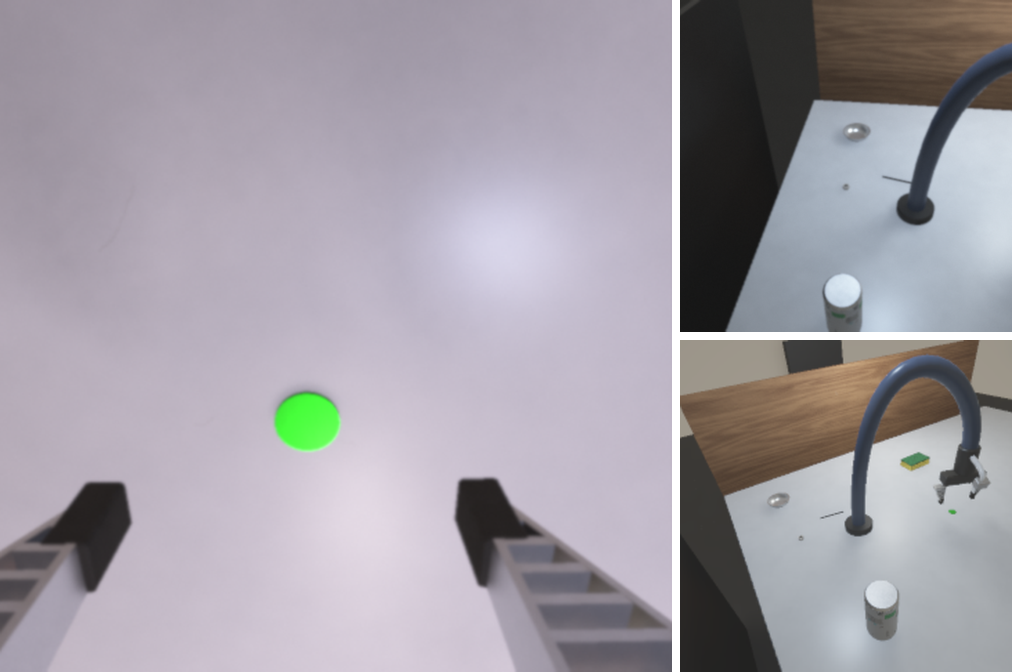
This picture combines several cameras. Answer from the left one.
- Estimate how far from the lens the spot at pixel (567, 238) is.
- 6 inches
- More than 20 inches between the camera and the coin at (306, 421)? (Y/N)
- N
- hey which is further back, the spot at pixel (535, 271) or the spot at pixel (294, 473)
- the spot at pixel (294, 473)
